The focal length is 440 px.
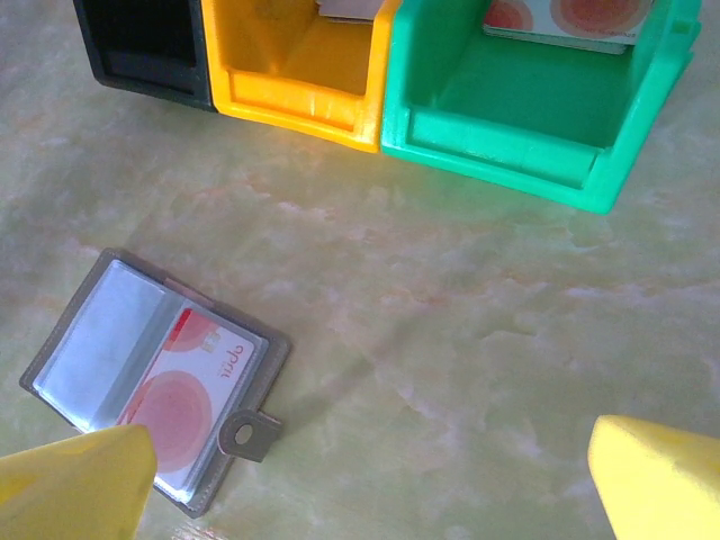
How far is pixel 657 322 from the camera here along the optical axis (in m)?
0.207

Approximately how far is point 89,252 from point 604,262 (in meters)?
0.332

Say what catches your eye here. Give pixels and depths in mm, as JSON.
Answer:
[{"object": "open grey holder", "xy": [113, 338], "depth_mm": 270}]

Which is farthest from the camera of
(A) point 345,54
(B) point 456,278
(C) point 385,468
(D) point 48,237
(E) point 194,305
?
(D) point 48,237

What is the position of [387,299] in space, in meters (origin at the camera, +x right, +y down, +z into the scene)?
(0.014, 0.016, 0.244)

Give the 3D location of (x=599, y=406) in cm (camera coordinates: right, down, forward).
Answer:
(10.9, 6.3, 20.1)

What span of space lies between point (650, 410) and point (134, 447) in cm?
20.9

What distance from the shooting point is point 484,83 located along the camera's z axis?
0.885 feet

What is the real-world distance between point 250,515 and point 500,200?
0.215 metres

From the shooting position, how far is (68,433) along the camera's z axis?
266 millimetres

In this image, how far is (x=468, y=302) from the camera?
0.763 feet

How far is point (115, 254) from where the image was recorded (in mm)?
300

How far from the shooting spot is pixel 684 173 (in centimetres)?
22.6

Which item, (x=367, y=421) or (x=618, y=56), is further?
(x=618, y=56)

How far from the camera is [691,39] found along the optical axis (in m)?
0.167

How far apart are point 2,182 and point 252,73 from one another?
257 millimetres

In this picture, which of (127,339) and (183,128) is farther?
(183,128)

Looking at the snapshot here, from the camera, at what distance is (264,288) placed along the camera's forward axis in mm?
266
